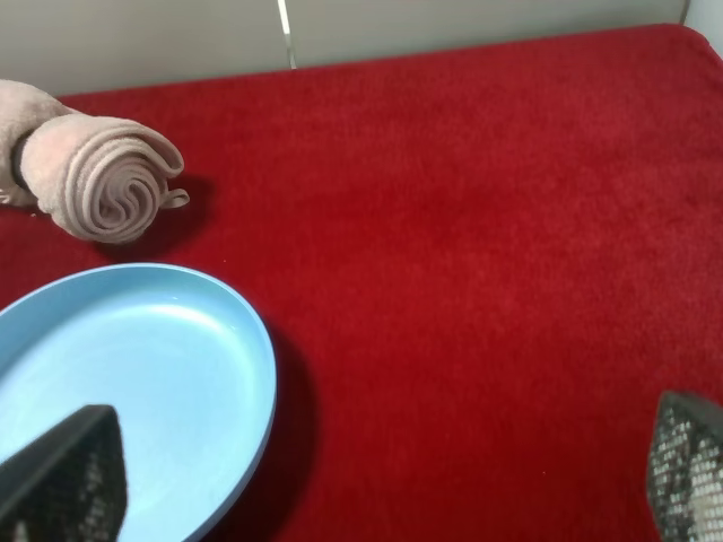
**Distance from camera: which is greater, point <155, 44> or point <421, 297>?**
point <155, 44>

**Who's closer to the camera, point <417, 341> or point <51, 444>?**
point <51, 444>

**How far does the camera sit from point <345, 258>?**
approx. 49.4 cm

